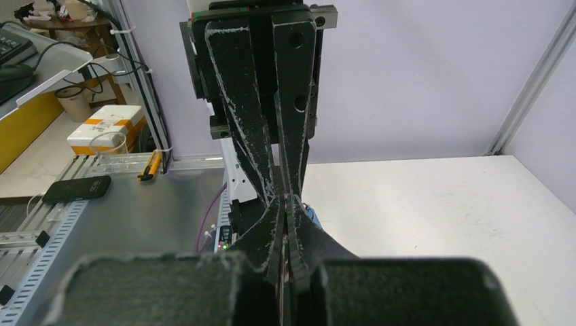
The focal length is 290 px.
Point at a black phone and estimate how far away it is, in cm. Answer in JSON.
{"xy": [89, 188], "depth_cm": 75.3}
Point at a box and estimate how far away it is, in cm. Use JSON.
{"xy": [117, 118], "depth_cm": 127.0}
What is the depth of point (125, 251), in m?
0.629
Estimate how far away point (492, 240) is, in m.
0.650
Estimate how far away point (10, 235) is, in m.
0.640
